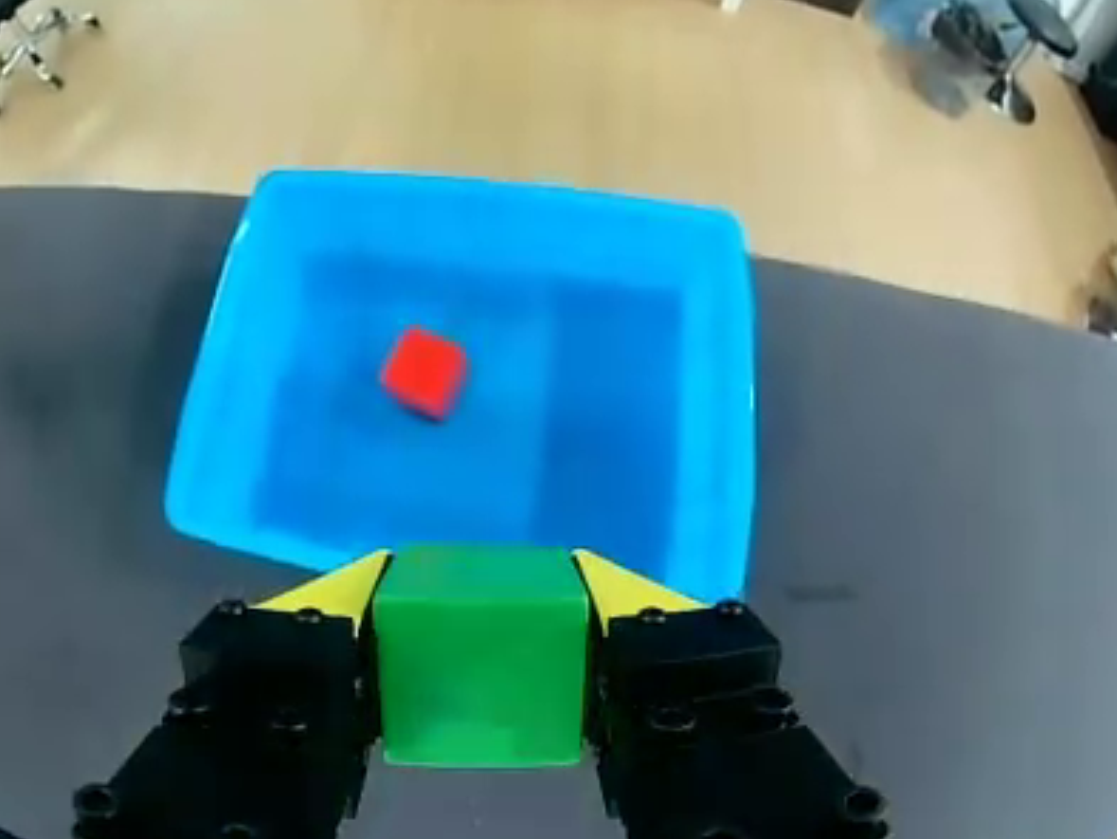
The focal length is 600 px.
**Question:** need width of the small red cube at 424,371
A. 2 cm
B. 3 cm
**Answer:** B

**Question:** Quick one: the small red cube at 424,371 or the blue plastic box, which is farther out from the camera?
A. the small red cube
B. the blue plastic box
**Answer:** B

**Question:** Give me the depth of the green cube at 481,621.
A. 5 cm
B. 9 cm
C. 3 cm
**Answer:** B

